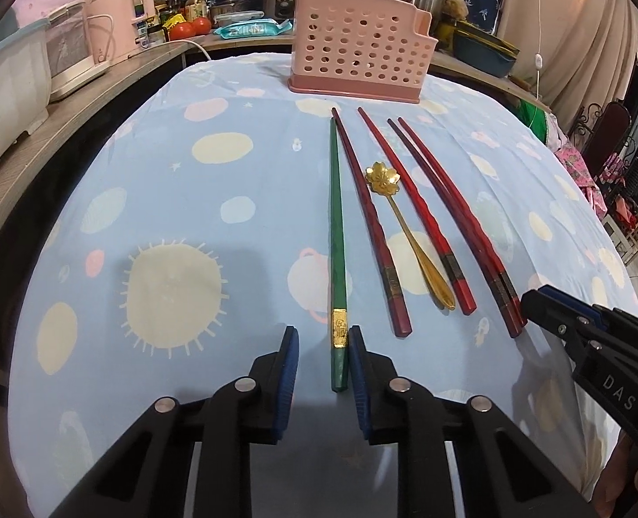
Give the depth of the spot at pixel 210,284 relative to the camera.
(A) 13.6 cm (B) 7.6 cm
A

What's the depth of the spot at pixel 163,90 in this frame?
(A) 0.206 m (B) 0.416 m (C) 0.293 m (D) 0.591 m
C

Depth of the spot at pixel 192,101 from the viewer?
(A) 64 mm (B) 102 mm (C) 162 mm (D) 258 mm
D

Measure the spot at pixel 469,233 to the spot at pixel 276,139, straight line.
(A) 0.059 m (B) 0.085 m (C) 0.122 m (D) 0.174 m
D

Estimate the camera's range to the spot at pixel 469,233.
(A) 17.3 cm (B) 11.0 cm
A

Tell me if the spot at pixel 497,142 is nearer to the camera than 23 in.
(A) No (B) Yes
B

